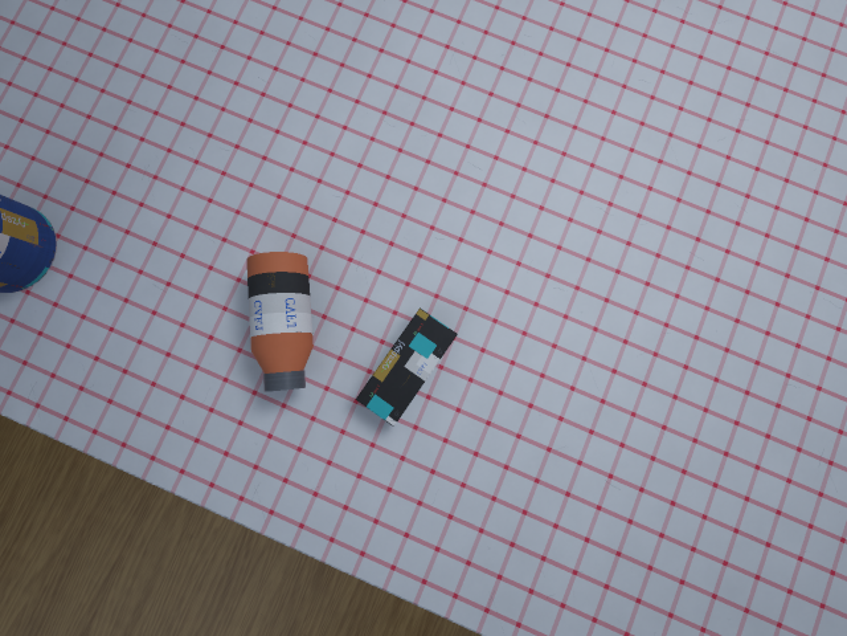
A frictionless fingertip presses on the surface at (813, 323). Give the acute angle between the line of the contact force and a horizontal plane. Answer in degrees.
90 degrees

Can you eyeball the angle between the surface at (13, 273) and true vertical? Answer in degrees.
0 degrees

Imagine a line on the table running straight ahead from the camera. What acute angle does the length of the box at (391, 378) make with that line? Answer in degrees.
36 degrees

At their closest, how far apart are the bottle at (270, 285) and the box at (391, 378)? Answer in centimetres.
3.8 cm

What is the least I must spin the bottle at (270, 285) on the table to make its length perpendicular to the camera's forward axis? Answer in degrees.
85 degrees

